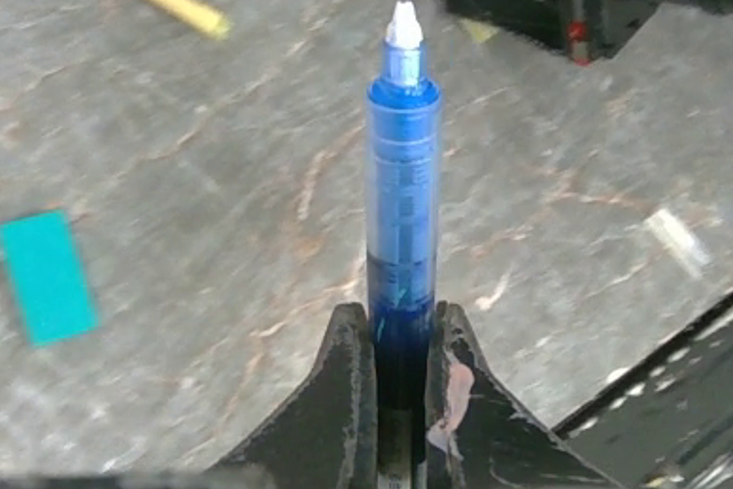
Q1. How big is the teal block seen at column 34, row 236 along its longest side? Give it in cm. Round it.
A1. 5 cm

Q2. So how far is the blue pen seen at column 401, row 168 from the teal block seen at column 34, row 236? Give it in cm. Round it.
A2. 26 cm

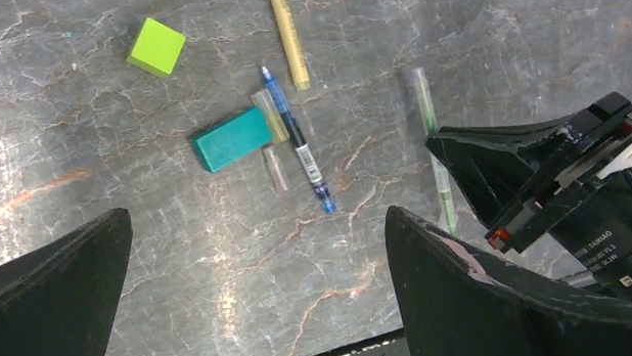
Q3. So how far is the teal block seen at column 237, row 137 from the blue pen seen at column 301, row 147? Give it in cm. Round it.
A3. 5 cm

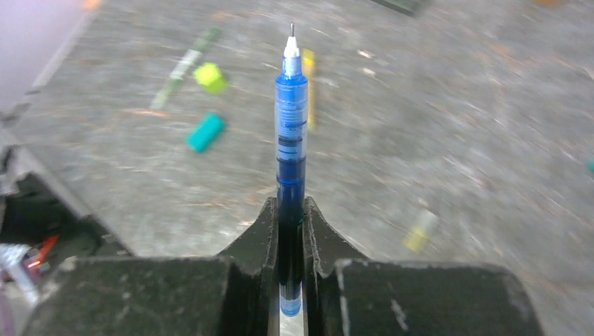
Q4. So how far is the green cube seen at column 209, row 76 from the blue pen seen at column 291, row 80? Give it in cm. Round it.
A4. 33 cm

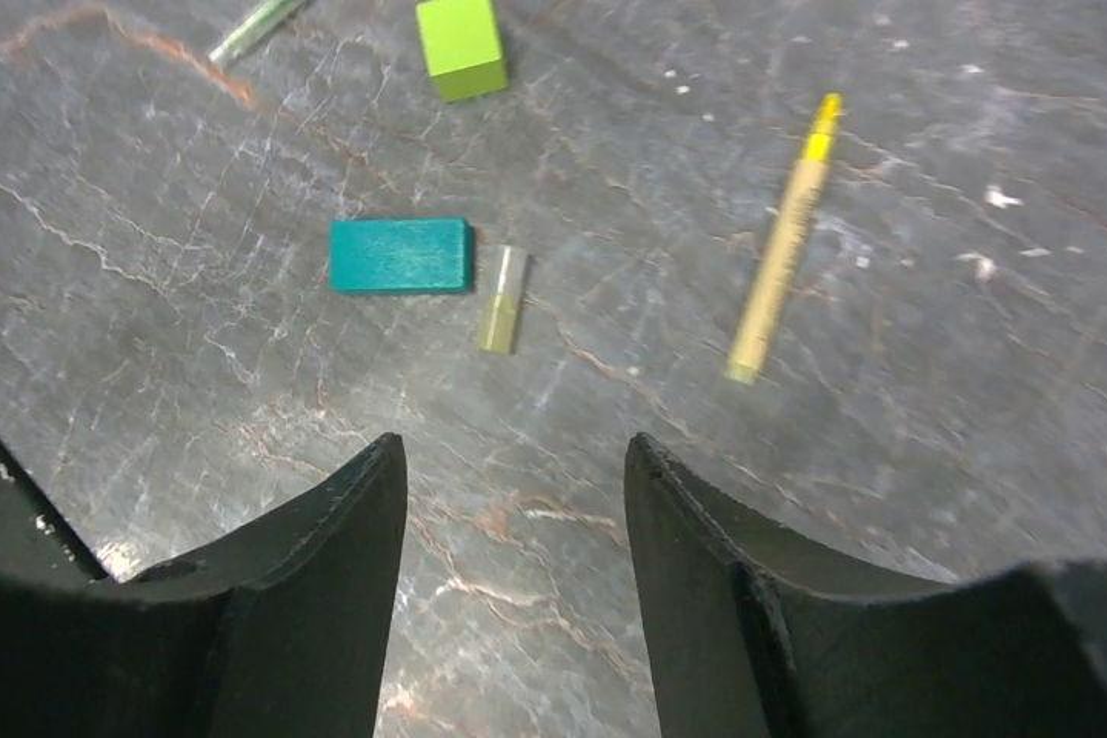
Q5. So how far is the yellow pen seen at column 804, row 188 from the teal block seen at column 397, row 257? Give it in cm. Round it.
A5. 14 cm

